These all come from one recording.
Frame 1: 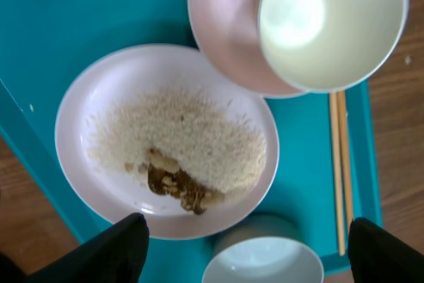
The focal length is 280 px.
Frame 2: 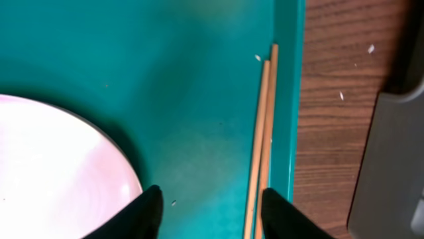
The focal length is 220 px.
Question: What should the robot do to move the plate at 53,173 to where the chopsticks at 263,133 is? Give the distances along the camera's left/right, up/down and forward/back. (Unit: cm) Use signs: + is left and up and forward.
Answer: -18, 3, 0

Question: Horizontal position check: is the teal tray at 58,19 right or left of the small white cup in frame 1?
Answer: left

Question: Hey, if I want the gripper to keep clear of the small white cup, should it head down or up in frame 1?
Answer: down

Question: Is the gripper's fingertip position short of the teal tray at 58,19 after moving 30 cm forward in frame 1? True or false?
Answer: False

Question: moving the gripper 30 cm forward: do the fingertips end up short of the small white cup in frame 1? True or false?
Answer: False

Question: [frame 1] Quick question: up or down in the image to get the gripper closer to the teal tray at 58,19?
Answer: up

